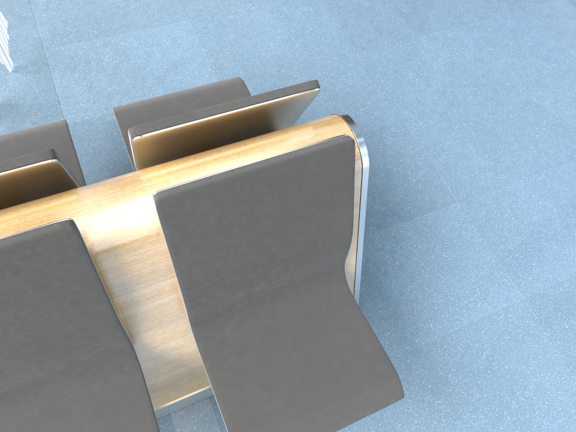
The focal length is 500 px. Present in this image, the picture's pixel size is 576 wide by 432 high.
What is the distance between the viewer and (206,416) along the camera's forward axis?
66.4 inches

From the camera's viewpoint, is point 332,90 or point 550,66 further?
point 550,66

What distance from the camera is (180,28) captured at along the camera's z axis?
8.49 feet

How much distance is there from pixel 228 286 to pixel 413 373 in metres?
0.89

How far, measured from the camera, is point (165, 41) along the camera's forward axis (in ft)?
8.30

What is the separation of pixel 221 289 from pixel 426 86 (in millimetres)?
1753

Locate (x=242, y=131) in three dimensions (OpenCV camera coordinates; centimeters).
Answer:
(-13, -24, 142)

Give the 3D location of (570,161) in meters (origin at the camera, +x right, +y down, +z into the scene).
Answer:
(1.36, -0.26, 2.40)

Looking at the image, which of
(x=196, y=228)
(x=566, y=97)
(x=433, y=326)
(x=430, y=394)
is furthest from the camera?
(x=566, y=97)

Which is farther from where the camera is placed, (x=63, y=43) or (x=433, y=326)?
(x=63, y=43)

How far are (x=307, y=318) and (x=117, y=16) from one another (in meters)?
1.97

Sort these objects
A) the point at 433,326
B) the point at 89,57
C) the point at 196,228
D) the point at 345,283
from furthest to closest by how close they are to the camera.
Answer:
1. the point at 89,57
2. the point at 433,326
3. the point at 345,283
4. the point at 196,228

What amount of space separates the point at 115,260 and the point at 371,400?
782 mm

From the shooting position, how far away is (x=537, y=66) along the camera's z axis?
2.72 metres

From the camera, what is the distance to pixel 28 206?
1.15 metres

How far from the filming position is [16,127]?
2.19 meters

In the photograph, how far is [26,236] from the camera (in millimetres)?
987

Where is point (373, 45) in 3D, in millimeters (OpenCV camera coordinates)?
(456, -911, 2669)

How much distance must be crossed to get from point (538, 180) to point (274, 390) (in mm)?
1669

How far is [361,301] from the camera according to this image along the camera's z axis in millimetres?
1945

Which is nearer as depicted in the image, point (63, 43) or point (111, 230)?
point (111, 230)

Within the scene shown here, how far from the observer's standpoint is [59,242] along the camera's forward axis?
1018mm

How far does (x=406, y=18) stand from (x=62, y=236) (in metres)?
2.41
